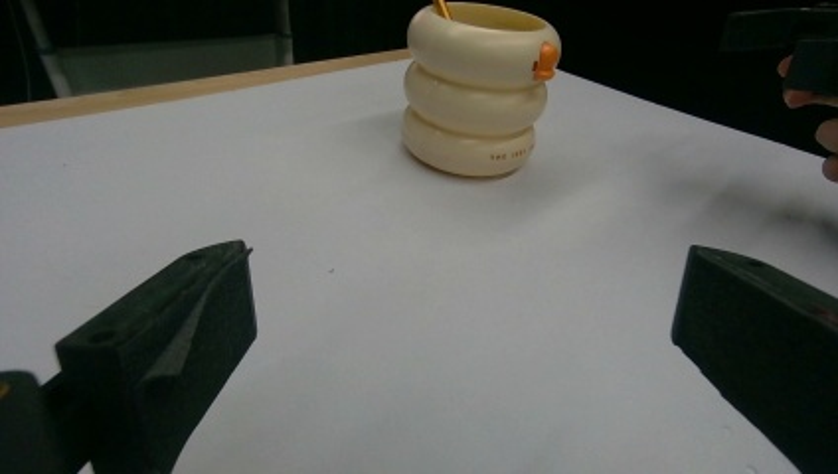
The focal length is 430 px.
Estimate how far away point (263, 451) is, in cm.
14.8
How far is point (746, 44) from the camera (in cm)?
29.1
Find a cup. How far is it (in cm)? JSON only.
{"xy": [487, 54], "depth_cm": 25.4}
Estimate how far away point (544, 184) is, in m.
0.320
